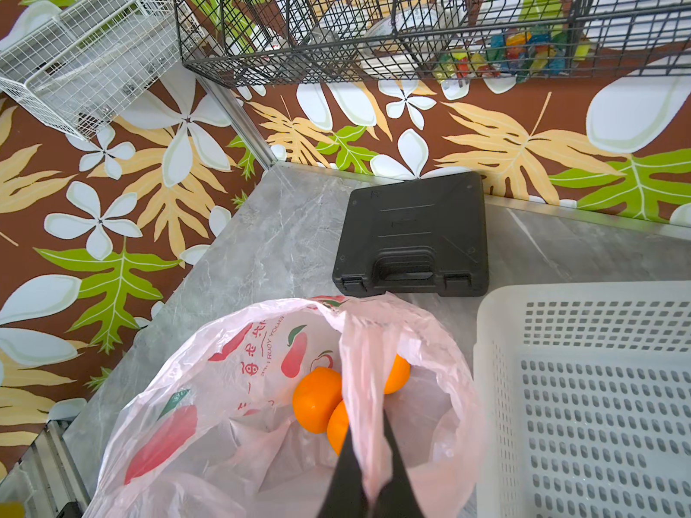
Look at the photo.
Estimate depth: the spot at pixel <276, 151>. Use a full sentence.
By my estimate, the spot at pixel <276, 151> is 83.8cm from the camera.
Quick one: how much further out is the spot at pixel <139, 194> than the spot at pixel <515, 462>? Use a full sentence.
The distance from the camera to the spot at pixel <139, 194> exceeds that to the spot at pixel <515, 462> by 37.3cm.
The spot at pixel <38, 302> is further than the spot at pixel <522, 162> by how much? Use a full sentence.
Measured from the camera, the spot at pixel <38, 302> sits behind the spot at pixel <522, 162> by 15.0cm.
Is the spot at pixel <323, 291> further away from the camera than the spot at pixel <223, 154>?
No
